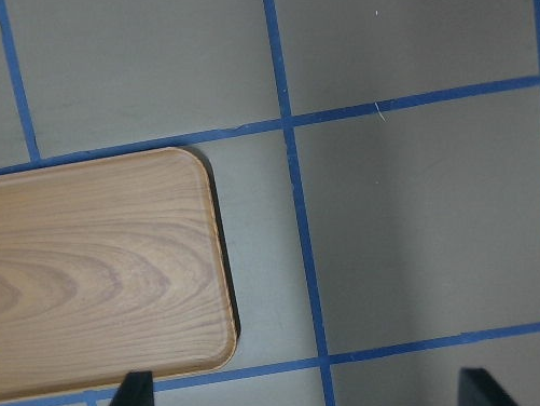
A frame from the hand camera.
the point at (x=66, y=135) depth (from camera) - 0.469 meters
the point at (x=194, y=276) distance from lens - 0.487 meters
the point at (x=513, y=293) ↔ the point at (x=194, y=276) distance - 0.313 meters
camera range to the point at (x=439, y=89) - 0.463 meters
